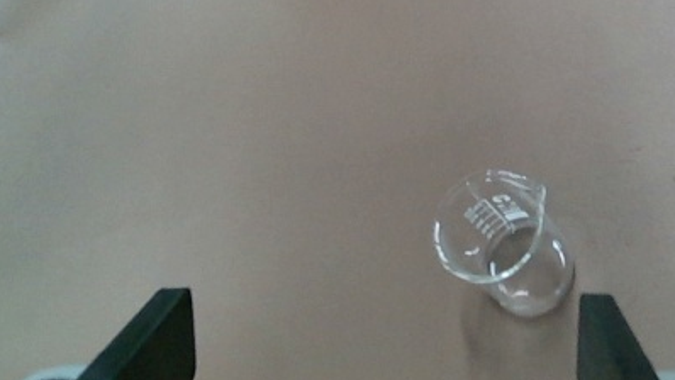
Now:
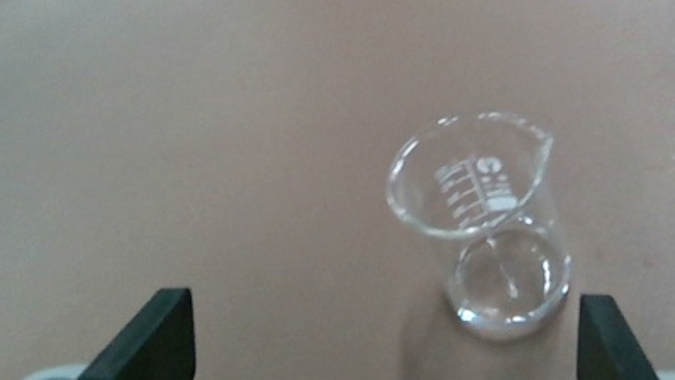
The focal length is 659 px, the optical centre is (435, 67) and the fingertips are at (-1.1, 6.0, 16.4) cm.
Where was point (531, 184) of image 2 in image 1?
[536, 210]
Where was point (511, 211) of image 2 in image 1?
[523, 219]
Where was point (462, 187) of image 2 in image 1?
[484, 215]
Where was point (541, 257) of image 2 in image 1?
[553, 243]
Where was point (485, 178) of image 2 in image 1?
[500, 205]
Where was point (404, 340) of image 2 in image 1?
[463, 323]
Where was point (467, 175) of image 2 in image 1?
[486, 206]
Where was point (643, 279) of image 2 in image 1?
[626, 257]
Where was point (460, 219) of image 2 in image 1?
[487, 232]
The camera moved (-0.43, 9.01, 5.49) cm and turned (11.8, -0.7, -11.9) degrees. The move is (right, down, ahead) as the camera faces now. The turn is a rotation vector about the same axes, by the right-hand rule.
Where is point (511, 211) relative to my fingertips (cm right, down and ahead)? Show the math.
In image 1: (523, 219)
Lens distortion: small
Corrected for the turn = (523, 219) rotated by (-11.8, 0.7, 11.9) degrees = (488, 388)
Shift in y = 388 - 211 = 177 px
Pixels from centre = 388 - 67 = 321 px
Depth = (focal length * move down - pixels from centre * move ahead) / shift = (659 * 9.01 - 321 * 5.49) / 177 = (5937.59 - 1762.29) / 177 = 4175.3 / 177 = 23.6 cm
Right of the camera = (x - centre x) * depth / focal length = (511 - 435) * 23.6 / 659 = 2.7 cm
Down from the camera = (y - centre y) * depth / focal length = (211 - 67) * 23.6 / 659 = 5.2 cm
Offset = (right, down, depth) - fingertips = (2.7, 5.2, 23.6) - (-1.1, 6.0, 16.4) = (3.8, -0.8, 7.2) cm
Between the fingers? no
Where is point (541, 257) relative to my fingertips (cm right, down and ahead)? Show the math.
In image 1: (553, 243)
Lens distortion: small
Corrected for the turn = (553, 243) rotated by (-11.8, 0.7, 11.9) degrees = (515, 423)
Shift in y = 423 - 257 = 166 px
Pixels from centre = 423 - 67 = 356 px
Depth = (focal length * move down - pixels from centre * move ahead) / shift = (659 * 9.01 - 356 * 5.49) / 166 = (5937.59 - 1954.44) / 166 = 3983.15 / 166 = 24.0 cm
Right of the camera = (x - centre x) * depth / focal length = (541 - 435) * 24.0 / 659 = 3.9 cm
Down from the camera = (y - centre y) * depth / focal length = (257 - 67) * 24.0 / 659 = 6.9 cm
Offset = (right, down, depth) - fingertips = (3.9, 6.9, 24.0) - (-1.1, 6.0, 16.4) = (5.0, 0.9, 7.6) cm
Between the fingers? no
